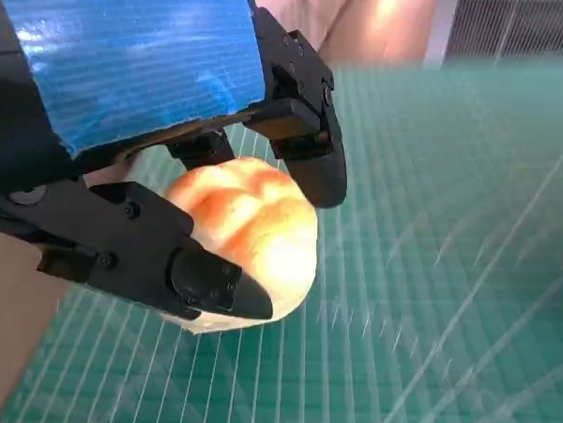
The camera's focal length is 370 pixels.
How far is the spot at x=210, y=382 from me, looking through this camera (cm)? Somewhere near 15.6 cm.
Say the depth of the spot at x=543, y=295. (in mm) Looks like 177 mm.
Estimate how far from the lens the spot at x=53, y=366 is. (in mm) Roughly 163 mm from the viewpoint.
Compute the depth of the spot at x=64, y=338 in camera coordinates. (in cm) About 17.2 cm.
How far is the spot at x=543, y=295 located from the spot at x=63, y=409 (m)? Approximately 0.222 m.
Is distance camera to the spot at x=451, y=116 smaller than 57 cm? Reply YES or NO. YES
